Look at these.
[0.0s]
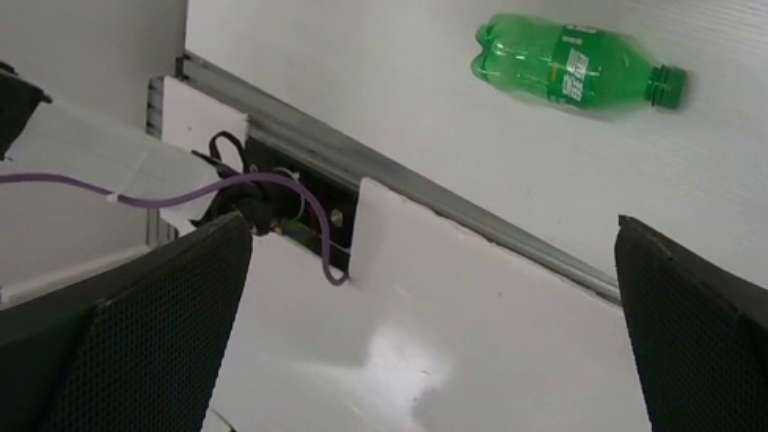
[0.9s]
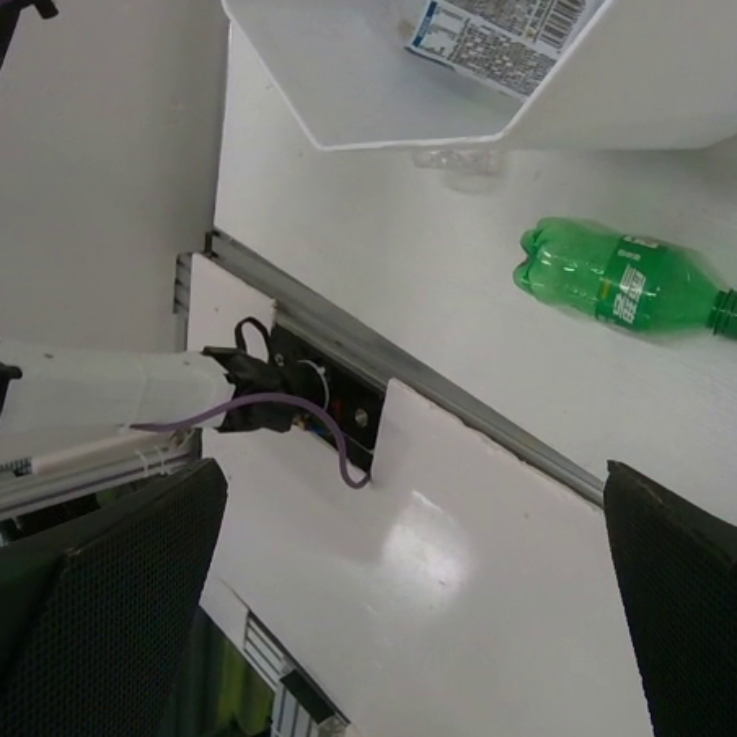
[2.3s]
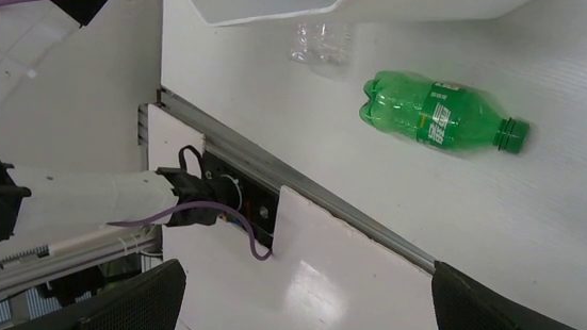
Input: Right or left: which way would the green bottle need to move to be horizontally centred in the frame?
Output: left
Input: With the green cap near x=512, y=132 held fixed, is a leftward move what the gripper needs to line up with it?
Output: nope
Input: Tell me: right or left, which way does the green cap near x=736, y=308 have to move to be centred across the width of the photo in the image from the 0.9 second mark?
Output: left
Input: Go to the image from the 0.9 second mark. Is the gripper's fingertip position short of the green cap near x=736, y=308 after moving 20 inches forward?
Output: nope
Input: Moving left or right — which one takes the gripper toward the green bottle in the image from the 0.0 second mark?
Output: right
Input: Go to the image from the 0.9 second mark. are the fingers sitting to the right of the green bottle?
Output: nope
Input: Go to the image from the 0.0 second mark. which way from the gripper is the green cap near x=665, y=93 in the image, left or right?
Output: right
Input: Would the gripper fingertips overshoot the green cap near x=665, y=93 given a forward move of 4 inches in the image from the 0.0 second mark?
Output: nope
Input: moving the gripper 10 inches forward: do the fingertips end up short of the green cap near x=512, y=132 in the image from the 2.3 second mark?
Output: nope
